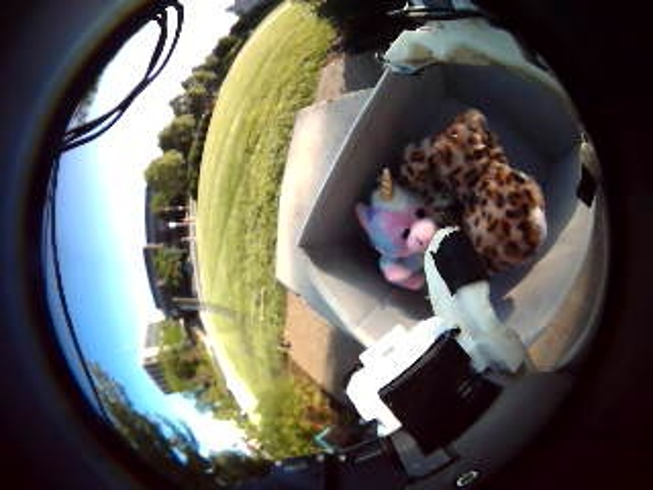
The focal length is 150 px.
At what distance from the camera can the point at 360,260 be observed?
0.742 ft

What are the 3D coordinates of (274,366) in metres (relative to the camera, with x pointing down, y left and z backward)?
(2.075, 0.849, -2.049)

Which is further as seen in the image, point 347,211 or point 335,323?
point 335,323

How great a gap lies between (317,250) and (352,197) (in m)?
0.08

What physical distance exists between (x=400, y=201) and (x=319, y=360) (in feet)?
5.49

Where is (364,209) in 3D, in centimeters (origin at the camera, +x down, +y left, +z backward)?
(-3.7, -4.4, -17.4)

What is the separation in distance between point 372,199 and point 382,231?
0.123 feet

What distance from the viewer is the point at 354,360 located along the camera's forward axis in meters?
1.01

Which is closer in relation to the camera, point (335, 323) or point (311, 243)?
point (311, 243)

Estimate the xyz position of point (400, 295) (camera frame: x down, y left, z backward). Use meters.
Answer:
(0.076, -0.106, -0.199)

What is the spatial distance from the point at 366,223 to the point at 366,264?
78 millimetres

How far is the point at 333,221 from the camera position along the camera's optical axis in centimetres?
19.0

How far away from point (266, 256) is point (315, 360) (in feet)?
4.01

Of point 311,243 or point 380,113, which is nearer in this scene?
point 380,113

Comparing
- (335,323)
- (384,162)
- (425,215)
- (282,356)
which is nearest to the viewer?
(425,215)

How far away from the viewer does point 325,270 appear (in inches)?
7.29

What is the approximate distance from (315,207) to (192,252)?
21.430 ft

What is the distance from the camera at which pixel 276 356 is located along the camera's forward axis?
1.90 meters

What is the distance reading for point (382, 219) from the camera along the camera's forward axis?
15.1cm

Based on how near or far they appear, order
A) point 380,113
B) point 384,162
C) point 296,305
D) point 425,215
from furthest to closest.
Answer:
point 296,305
point 384,162
point 425,215
point 380,113

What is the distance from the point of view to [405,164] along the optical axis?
0.15 metres

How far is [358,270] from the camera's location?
20.8 cm

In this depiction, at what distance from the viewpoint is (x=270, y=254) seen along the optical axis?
157.6 cm
